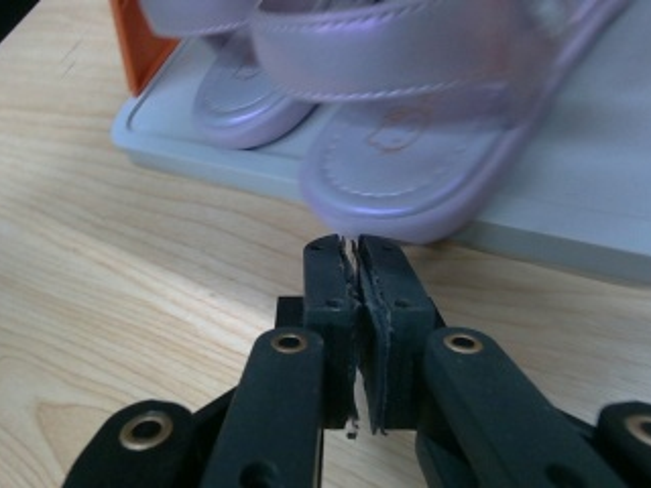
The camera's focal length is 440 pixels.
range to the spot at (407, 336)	7 centimeters.
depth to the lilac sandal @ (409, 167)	13 centimeters.
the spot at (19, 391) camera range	16 centimeters.
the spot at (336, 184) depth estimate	14 centimeters.
